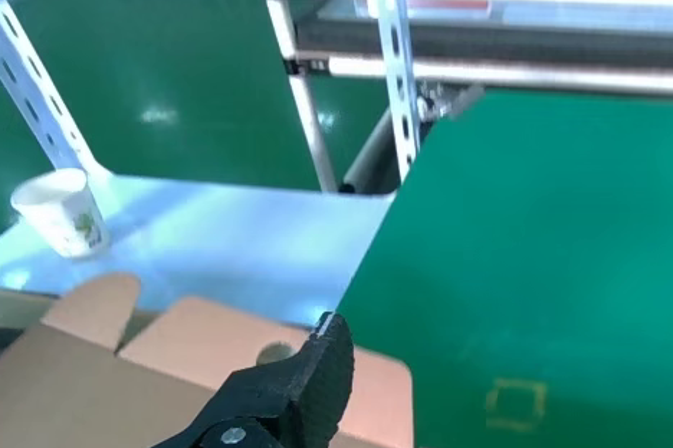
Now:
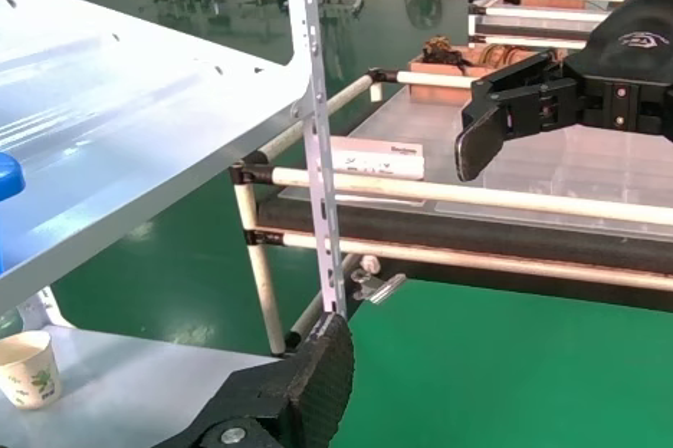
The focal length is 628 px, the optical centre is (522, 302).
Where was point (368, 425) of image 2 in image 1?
[472, 246]
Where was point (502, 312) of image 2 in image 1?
[608, 119]
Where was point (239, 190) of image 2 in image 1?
[272, 5]
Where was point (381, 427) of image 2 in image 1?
[488, 247]
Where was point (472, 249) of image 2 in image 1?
[551, 62]
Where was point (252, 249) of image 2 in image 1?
[294, 79]
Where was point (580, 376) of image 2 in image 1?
out of view
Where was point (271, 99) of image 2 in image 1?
out of view
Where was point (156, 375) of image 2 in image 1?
[209, 218]
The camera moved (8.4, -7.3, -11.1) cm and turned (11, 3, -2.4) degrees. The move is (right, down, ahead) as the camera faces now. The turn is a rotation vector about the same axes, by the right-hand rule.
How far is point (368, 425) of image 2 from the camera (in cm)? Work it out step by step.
In image 1: (472, 246)
Lens distortion: small
Corrected for the turn = (472, 246) rotated by (-11, -3, 2.4) degrees = (438, 364)
Disparity in x = 438 − 368 = 70 px
Pixels from centre = 438 − 522 = -84 px
Depth = (focal length × move right − pixels from centre × move ahead) ÷ disparity = (628 × 8.4 − (-84) × (-11.1)) ÷ 70 = (5275.2 − 932.4) ÷ 70 = 4342.8 ÷ 70 = 62.0 cm
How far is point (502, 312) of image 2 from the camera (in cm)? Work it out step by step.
In image 1: (608, 119)
Lens distortion: small
Corrected for the turn = (608, 119) rotated by (-11, -3, 2.4) degrees = (577, 248)
Disparity in x = 577 − 502 = 75 px
Pixels from centre = 577 − 522 = 55 px
Depth = (focal length × move right − pixels from centre × move ahead) ÷ disparity = (628 × 8.4 − 55 × (-11.1)) ÷ 75 = (5275.2 − (-610.5)) ÷ 75 = 5885.7 ÷ 75 = 78.5 cm
